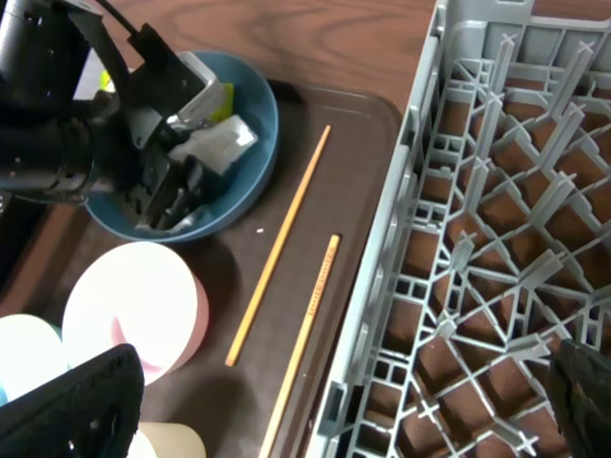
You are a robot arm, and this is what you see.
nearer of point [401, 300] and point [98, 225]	Point [401, 300].
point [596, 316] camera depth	0.287 meters.
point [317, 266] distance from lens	0.365 meters.
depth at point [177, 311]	0.384 meters.
